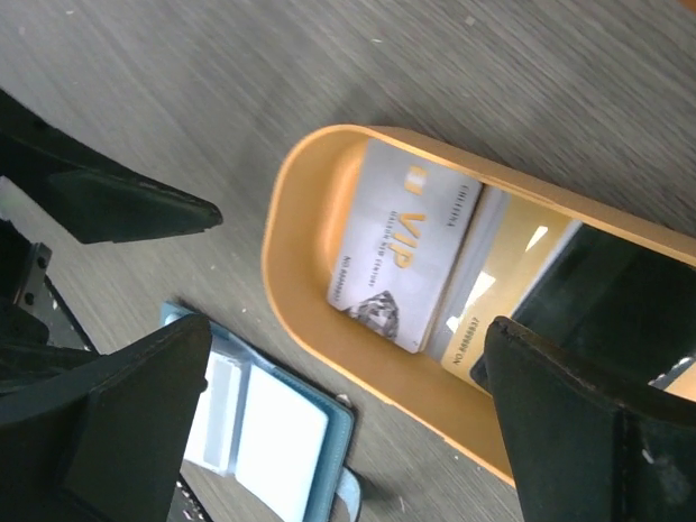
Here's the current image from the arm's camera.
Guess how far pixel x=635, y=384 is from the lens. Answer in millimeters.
90 millimetres
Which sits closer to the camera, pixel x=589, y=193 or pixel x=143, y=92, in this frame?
Pixel x=589, y=193
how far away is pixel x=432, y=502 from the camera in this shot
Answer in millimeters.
252 millimetres
